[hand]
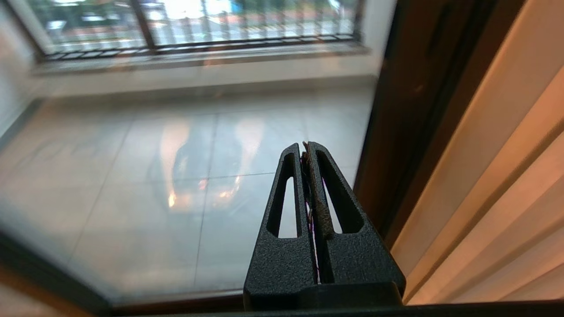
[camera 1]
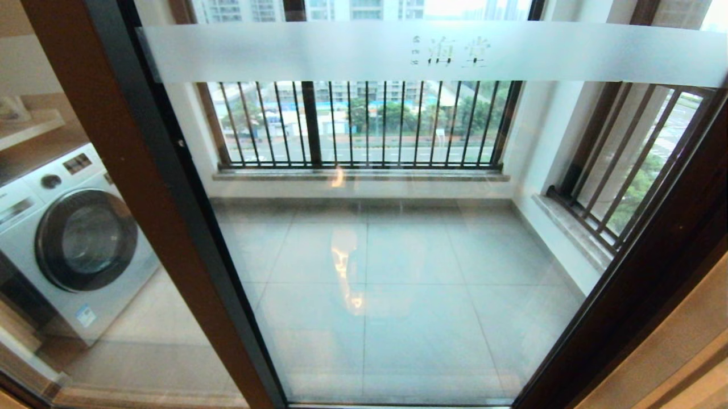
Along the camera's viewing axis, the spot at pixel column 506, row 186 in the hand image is 0.409 meters out.
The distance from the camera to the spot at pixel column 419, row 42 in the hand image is 0.438 meters.
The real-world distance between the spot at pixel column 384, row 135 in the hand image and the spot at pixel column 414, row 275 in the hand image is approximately 0.364 meters.
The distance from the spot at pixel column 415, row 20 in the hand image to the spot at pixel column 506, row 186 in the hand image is 0.275 meters.
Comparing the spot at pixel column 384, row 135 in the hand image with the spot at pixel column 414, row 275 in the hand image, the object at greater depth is the spot at pixel column 414, row 275 in the hand image.
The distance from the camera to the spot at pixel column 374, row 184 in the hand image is 0.685 meters.
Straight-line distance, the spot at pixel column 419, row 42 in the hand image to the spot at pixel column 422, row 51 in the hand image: 0.016 meters.
